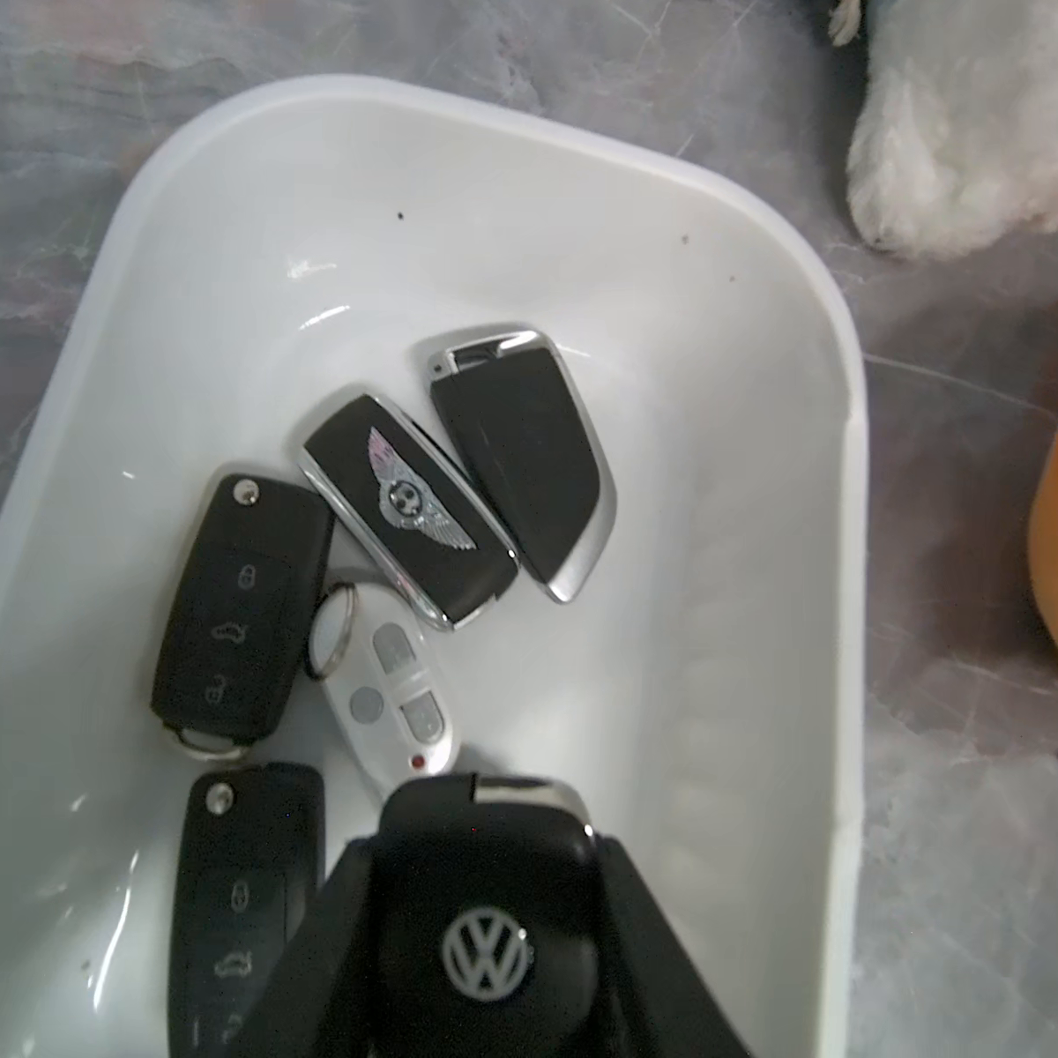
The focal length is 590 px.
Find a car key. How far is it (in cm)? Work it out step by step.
Pixel: (490, 926)
Edges: (371, 916), (602, 916)
Size in pixels = 602 - 371 = 231 px
True size ~ 3.0 cm
Distance from the camera = focal length * true size / size in pixels = 590 * 3.0 / 231 = 7.7 cm
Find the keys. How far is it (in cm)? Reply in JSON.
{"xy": [406, 494], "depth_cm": 16.2}
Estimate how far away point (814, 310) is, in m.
0.140
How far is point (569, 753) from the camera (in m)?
0.172
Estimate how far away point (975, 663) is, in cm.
19.6
